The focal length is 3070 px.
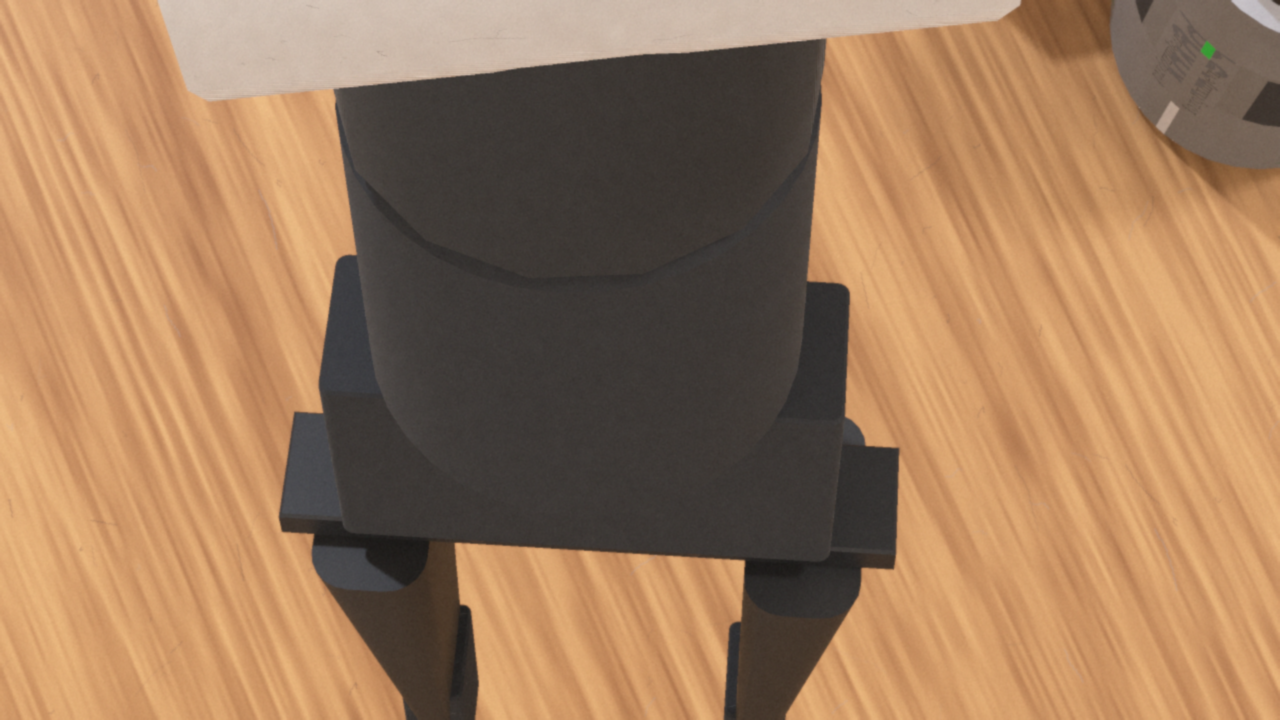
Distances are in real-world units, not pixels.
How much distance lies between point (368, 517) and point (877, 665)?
302mm

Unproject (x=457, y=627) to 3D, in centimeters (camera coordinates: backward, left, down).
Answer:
(-54.1, 3.2, 4.7)

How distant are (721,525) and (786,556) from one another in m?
0.01

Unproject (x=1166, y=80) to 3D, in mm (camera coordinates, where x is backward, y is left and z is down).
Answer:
(-741, -127, -68)

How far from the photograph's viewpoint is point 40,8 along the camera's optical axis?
0.79 metres

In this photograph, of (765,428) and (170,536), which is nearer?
(765,428)

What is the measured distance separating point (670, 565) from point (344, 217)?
0.12 m

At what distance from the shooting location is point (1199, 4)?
68.8 cm

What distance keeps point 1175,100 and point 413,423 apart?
0.36m

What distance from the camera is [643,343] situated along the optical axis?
1.278 ft

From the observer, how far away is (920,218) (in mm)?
774

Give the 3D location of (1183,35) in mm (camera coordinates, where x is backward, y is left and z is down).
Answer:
(-710, -126, -75)

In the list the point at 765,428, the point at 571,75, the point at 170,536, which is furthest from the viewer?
the point at 170,536

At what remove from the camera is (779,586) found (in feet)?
1.57

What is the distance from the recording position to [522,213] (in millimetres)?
363

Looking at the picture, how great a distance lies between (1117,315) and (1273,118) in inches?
2.76

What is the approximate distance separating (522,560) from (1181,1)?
210 mm

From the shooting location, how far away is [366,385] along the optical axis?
441 millimetres

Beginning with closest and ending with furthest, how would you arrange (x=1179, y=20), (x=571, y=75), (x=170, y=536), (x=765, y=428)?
(x=571, y=75), (x=765, y=428), (x=1179, y=20), (x=170, y=536)

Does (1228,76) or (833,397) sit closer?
(833,397)

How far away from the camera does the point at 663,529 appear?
0.47 metres

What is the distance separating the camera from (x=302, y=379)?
76.7 cm

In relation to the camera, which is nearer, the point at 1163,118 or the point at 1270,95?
the point at 1270,95
